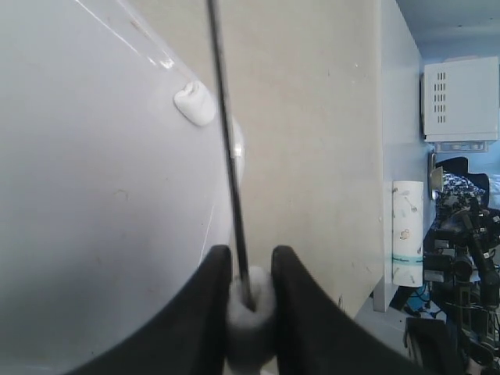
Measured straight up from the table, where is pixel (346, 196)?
0 millimetres.
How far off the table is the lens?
172 millimetres.
